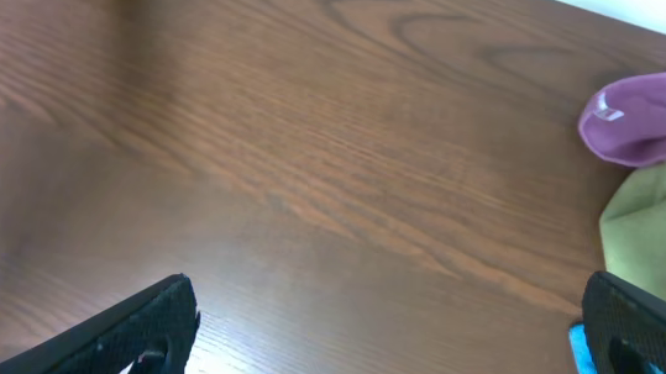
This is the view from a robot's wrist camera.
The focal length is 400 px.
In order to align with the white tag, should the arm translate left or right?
Right
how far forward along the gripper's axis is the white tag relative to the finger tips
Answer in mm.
328 mm
